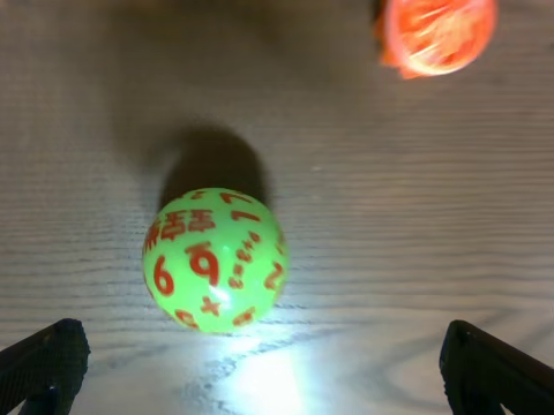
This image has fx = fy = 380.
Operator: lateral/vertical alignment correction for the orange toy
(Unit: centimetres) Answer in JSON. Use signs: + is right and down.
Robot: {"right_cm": 8.5, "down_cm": -6.9}
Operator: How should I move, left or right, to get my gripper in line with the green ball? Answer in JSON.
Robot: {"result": "left"}
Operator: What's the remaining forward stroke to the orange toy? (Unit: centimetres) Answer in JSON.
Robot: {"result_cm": 12.5}
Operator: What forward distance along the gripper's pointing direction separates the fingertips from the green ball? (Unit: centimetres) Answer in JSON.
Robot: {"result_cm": 5.2}
